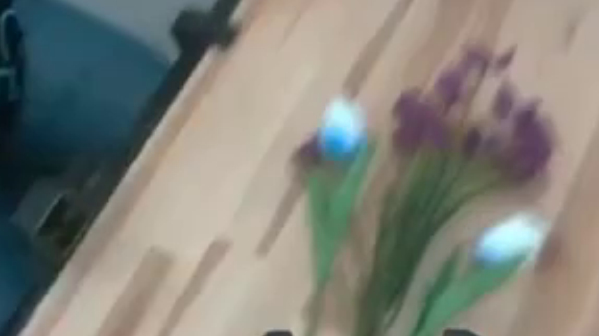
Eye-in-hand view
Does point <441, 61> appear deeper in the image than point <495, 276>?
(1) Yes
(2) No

(1)

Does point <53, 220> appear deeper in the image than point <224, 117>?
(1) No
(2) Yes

(1)

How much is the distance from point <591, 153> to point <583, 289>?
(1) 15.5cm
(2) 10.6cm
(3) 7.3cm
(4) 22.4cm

(2)

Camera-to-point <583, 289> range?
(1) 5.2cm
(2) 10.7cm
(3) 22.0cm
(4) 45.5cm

(4)

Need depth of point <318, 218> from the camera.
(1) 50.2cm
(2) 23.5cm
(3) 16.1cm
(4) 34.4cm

(1)

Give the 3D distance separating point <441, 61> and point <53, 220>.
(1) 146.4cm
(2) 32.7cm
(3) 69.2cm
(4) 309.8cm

(2)

